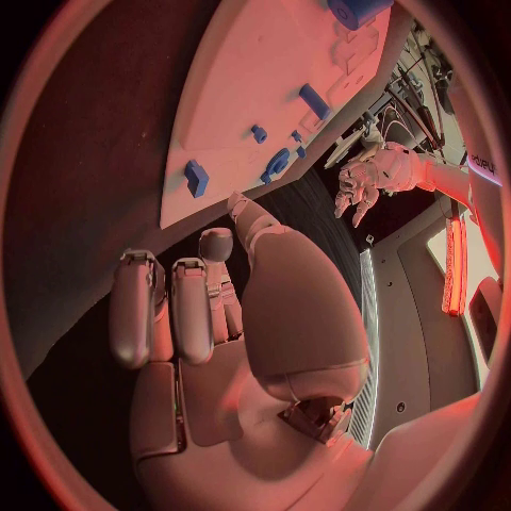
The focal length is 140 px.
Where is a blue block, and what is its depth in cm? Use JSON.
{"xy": [197, 178], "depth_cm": 12.3}
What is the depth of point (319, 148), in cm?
48.6
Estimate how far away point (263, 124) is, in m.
0.142
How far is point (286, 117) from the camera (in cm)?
16.2
